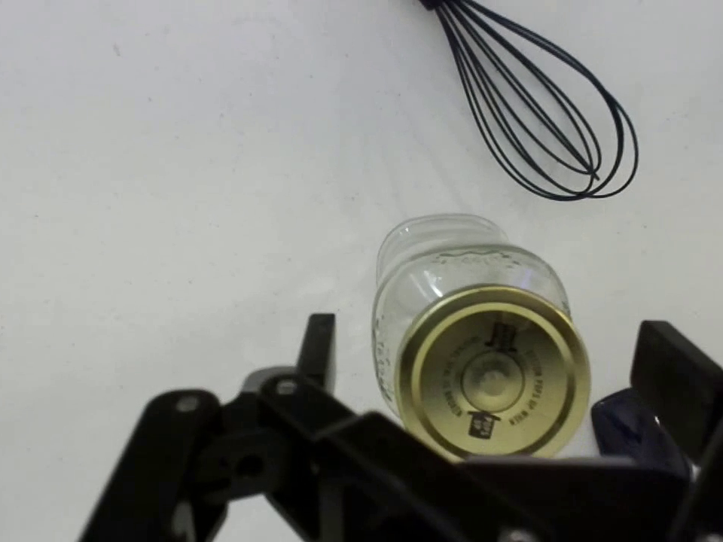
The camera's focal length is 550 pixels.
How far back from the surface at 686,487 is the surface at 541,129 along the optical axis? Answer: 0.242 meters
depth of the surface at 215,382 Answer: 0.383 meters
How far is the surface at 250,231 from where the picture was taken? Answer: 0.357 meters
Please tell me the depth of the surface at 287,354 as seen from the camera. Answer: 0.374 meters
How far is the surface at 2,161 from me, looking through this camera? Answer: 0.358 meters
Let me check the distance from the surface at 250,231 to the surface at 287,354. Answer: 0.086 meters
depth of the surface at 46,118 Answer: 0.350 meters
